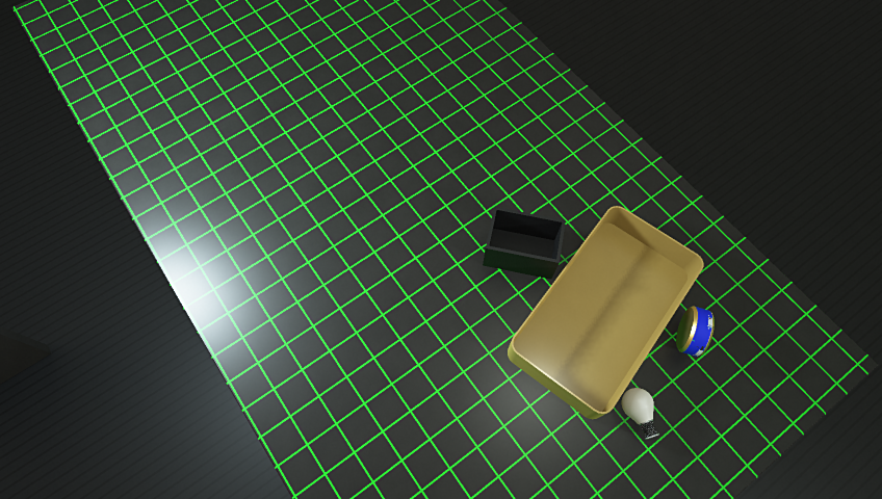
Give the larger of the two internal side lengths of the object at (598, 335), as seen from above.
348 millimetres

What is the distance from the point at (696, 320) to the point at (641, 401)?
169 millimetres

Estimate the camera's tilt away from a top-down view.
24 degrees

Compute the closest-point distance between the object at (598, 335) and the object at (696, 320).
19 millimetres

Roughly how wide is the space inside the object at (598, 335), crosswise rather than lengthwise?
192 millimetres

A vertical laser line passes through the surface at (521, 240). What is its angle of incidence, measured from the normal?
1 degree

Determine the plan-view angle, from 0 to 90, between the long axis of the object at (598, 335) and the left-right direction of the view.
52 degrees

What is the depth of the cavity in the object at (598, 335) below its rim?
66 millimetres

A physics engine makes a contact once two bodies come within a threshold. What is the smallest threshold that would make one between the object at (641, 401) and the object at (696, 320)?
97 millimetres

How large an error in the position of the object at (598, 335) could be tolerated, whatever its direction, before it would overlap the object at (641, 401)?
9 millimetres

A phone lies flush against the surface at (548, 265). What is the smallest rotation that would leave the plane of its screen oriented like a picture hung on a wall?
2 degrees

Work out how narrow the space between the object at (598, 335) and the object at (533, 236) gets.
12 millimetres

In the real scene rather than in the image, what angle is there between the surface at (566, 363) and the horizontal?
0 degrees

